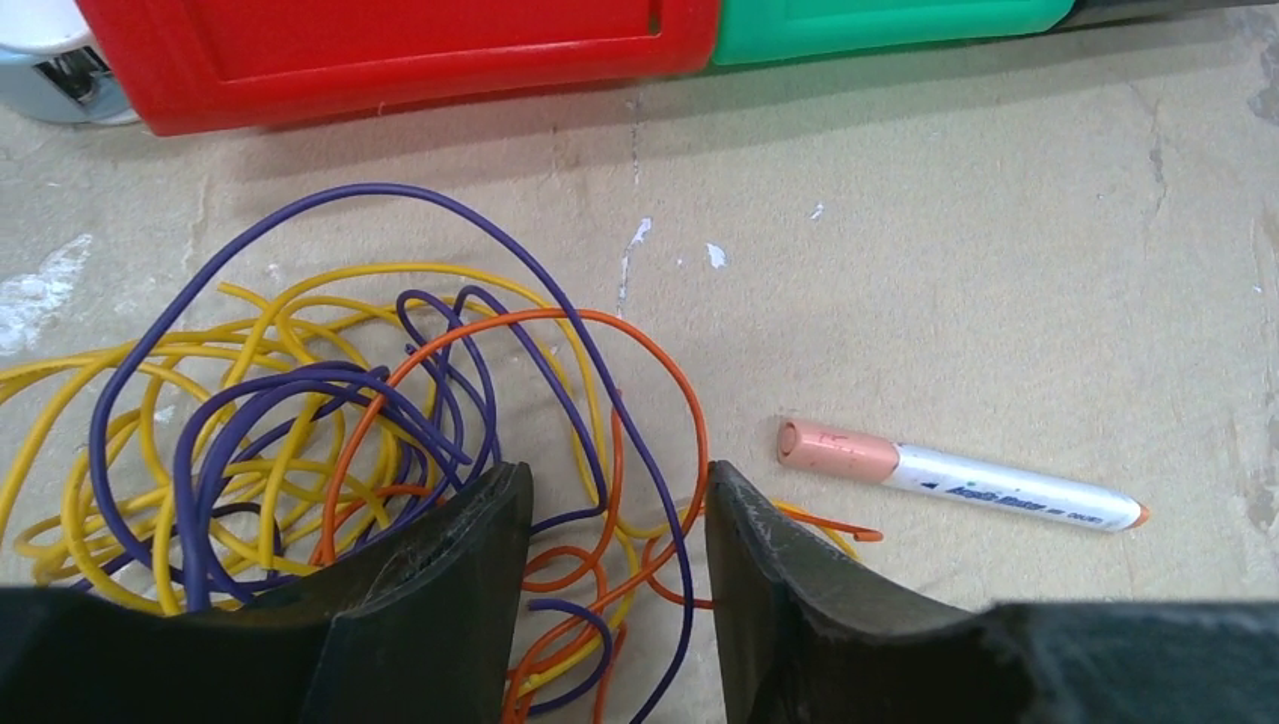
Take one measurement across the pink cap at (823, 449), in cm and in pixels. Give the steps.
Real size ≈ 3.3 cm
Endpoints: (779, 440), (896, 465)
Apparent size = √((896 - 779)² + (465 - 440)²) = 120 px
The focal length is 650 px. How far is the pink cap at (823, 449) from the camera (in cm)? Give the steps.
Distance from the camera = focal length × real size / apparent size = 650 × 3.3 / 120 = 17.9 cm
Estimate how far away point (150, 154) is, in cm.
14.3
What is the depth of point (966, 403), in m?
0.20
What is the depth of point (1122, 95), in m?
0.24
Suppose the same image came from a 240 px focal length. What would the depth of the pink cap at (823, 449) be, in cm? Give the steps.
Distance from the camera = focal length × real size / apparent size = 240 × 3.3 / 120 = 6.6 cm
